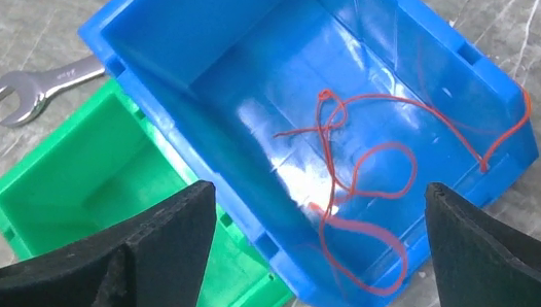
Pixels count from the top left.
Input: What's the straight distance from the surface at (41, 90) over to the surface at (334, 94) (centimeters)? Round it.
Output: Around 25 centimeters.
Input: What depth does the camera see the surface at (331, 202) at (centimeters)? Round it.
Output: 33 centimeters.
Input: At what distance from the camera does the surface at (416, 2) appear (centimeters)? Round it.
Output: Depth: 23 centimeters.
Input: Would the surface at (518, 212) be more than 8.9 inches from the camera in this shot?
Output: Yes
